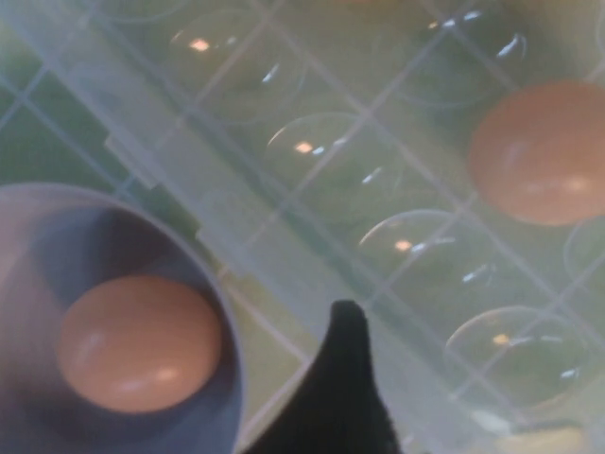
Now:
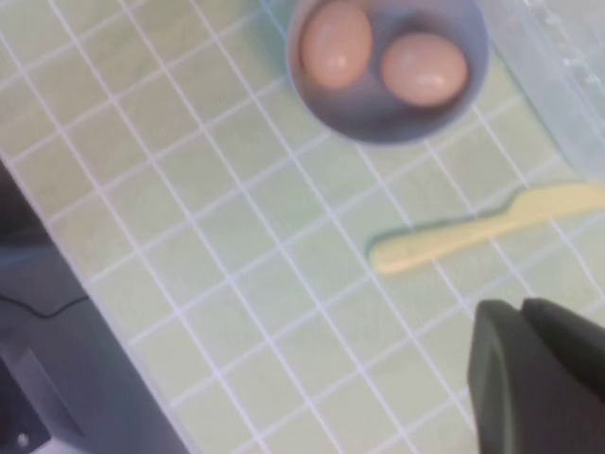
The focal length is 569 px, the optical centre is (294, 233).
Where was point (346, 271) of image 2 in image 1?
out of view
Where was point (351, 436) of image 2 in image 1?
out of view
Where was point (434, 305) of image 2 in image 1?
out of view
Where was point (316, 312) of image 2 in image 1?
out of view
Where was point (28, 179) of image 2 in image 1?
out of view
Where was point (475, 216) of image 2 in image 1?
out of view
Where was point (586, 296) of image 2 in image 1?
out of view
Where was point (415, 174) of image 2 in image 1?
out of view
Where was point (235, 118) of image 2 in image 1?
out of view
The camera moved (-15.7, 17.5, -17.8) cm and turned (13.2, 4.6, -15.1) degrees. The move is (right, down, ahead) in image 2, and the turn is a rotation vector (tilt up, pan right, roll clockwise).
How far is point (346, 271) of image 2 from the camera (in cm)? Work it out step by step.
Match in image 1: out of view, so can't triangulate
Depth: about 37.6 cm
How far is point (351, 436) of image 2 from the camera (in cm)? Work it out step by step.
Match in image 1: out of view, so can't triangulate
Depth: about 36.6 cm
